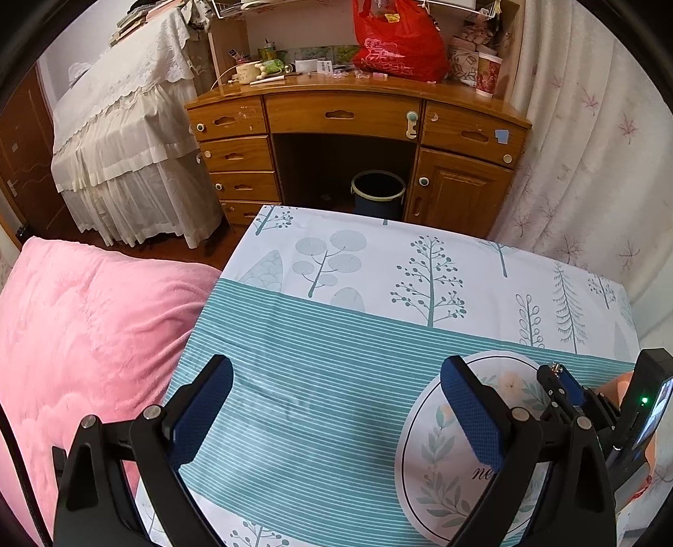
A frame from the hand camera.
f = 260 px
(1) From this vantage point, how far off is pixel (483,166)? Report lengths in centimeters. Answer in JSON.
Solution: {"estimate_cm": 70.0}
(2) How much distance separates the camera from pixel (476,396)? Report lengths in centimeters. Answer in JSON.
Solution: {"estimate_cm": 7.7}
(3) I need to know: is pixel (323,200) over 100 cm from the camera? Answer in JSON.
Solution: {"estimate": true}
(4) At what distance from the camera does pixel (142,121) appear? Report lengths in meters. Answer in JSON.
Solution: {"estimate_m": 0.676}
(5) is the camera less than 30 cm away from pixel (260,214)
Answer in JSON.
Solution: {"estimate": false}
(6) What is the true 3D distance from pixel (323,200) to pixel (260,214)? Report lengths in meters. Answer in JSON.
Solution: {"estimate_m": 1.091}
